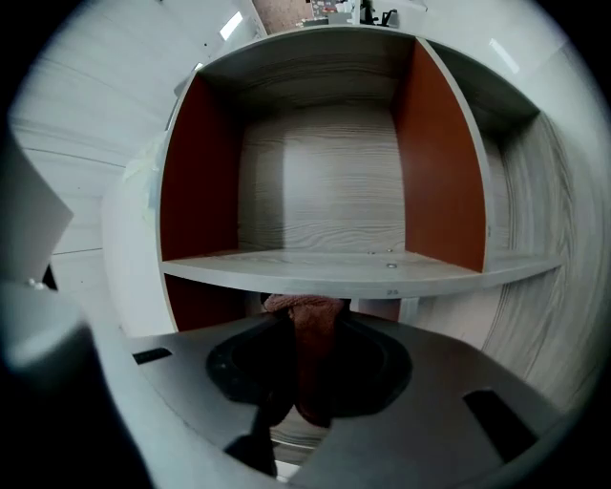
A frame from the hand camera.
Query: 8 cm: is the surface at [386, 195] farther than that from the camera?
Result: Yes
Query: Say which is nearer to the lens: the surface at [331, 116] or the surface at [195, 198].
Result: The surface at [195, 198]
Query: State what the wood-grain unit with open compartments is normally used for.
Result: Storing or displaying items
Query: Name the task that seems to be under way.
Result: Wiping or cleaning a shelf unit
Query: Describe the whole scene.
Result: A fisheye view shows a gripper holding a reddish-brown cloth near a shelf unit. The unit has pale wood-grain boards and reddish-brown inner side panels, and its main compartment is empty. Pale surfaces surround it, with some small items visible at the top of the view.
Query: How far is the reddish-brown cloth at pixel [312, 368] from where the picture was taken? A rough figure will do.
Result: 9 cm
